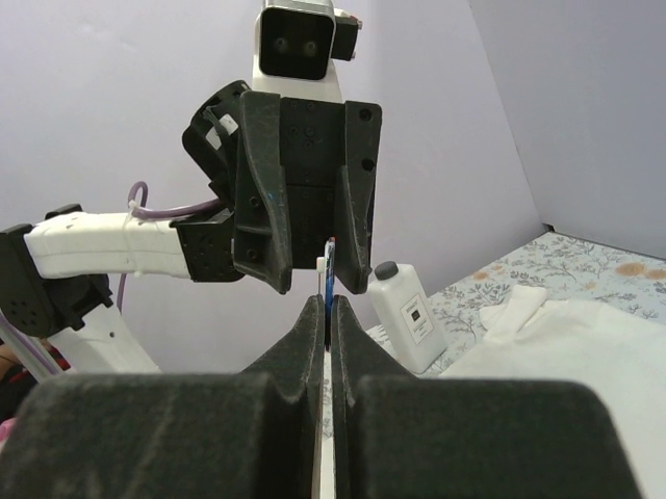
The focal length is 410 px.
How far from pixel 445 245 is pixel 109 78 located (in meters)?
0.721

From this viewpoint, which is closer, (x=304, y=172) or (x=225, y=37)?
(x=304, y=172)

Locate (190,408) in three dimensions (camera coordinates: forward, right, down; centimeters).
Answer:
(3.2, -1.1, 1.2)

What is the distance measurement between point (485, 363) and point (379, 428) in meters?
0.620

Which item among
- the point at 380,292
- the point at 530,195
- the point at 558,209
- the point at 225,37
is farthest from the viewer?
the point at 530,195

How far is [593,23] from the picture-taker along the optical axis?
58.5cm

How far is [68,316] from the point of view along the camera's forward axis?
1.433 feet

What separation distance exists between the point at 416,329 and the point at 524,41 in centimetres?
54.1

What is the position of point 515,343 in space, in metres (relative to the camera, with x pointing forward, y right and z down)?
(0.587, 0.263, 0.129)

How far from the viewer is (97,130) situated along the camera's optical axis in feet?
2.319

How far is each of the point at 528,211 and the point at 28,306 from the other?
36.27 inches

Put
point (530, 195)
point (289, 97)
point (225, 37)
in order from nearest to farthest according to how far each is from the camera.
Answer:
point (289, 97)
point (225, 37)
point (530, 195)

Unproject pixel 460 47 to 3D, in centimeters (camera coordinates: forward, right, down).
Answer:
(80.8, 25.3, -41.2)

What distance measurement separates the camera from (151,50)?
0.692 metres

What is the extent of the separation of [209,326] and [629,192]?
2.634 ft

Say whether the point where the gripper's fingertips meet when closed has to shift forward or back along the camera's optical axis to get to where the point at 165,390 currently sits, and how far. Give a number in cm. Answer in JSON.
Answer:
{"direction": "back", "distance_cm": 11.6}

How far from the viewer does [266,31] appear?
9.09 inches

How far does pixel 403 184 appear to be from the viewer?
85.0 cm

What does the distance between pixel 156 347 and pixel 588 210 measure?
891 millimetres

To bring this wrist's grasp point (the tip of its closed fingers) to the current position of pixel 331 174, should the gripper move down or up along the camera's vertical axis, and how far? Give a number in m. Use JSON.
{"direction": "up", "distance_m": 0.067}

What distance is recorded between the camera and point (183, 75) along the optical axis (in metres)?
0.711

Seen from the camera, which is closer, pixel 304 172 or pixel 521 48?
pixel 304 172

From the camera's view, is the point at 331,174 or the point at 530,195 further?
the point at 530,195

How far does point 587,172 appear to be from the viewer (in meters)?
0.728

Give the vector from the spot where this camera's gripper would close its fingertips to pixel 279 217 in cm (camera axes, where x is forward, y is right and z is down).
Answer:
(4.2, -2.4, -3.6)

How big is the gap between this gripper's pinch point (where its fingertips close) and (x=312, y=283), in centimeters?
71.5

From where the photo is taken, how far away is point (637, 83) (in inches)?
22.31
